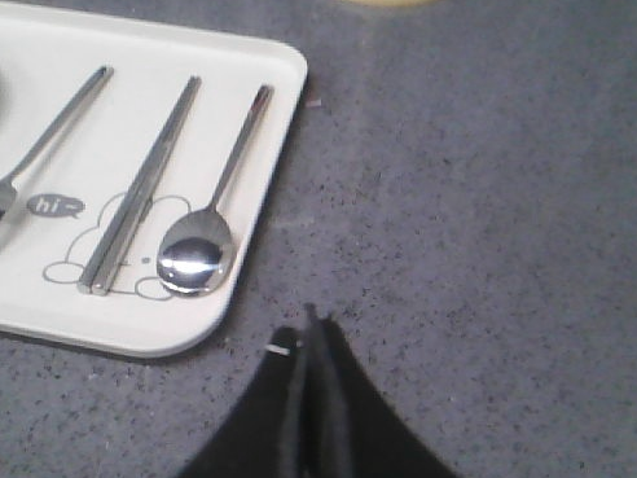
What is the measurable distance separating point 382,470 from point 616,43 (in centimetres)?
52.4

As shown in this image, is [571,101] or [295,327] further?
[571,101]

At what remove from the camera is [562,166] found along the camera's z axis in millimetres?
396

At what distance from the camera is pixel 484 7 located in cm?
53.8

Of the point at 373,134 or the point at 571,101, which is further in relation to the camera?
the point at 571,101

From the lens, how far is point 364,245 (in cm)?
34.1

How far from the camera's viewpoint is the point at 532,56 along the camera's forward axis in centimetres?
48.6

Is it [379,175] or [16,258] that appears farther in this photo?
[379,175]

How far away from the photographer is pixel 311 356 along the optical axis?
10.1 centimetres

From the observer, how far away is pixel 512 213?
0.365 metres

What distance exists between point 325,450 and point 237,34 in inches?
17.72

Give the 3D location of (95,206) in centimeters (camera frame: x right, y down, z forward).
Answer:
(-12.3, -1.8, 34.6)

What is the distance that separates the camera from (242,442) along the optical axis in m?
0.078

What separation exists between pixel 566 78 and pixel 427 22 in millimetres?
119

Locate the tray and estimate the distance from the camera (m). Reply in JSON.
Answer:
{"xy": [255, 64], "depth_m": 0.453}

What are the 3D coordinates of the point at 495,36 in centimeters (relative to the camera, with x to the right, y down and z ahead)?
(14.0, -16.0, 50.4)

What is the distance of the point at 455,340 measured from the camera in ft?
0.995

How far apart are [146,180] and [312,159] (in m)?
0.099
